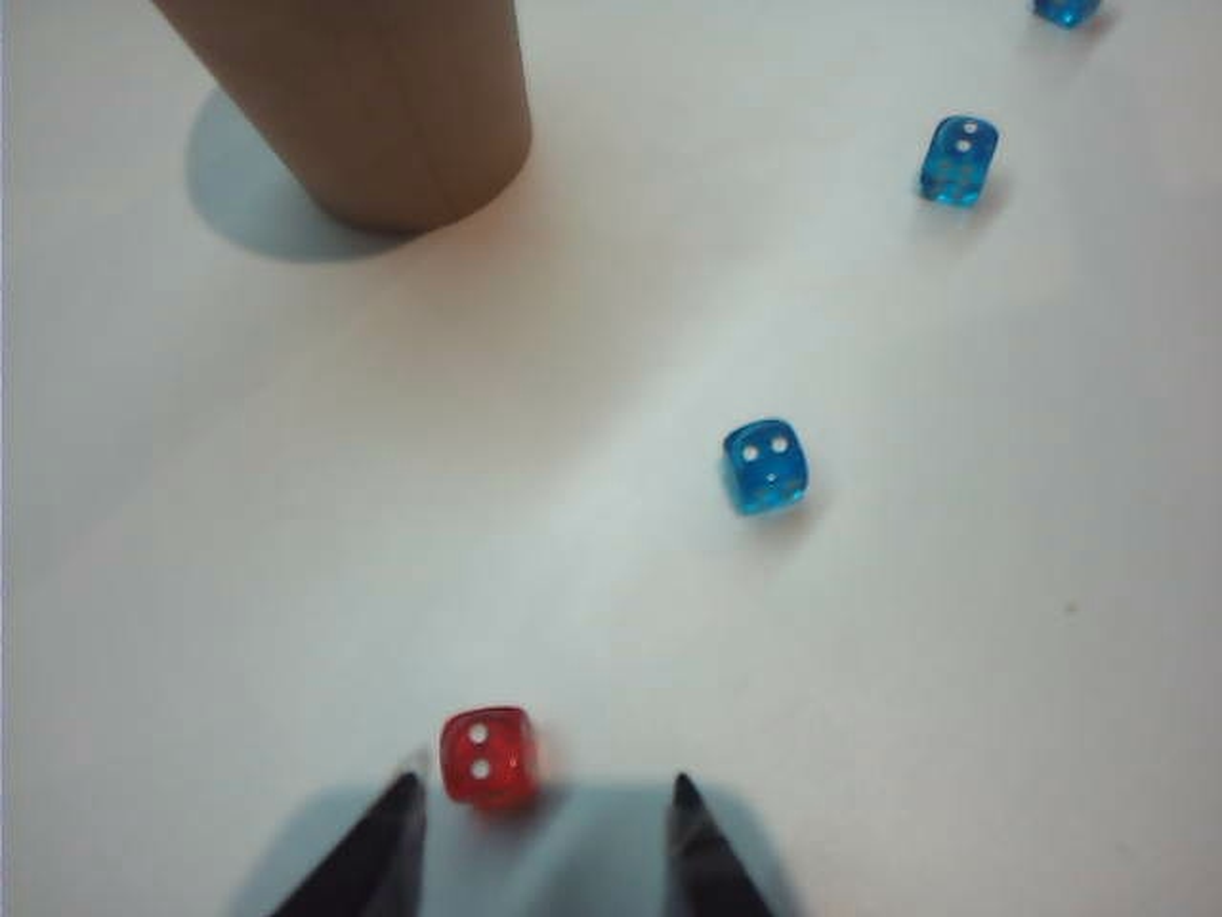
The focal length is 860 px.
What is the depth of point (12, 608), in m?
0.15
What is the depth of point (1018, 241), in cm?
16.3
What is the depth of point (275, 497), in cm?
15.6
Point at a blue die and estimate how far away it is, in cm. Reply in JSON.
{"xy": [957, 161], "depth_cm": 16.0}
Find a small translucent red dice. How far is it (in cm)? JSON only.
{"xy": [485, 744], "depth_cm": 12.1}
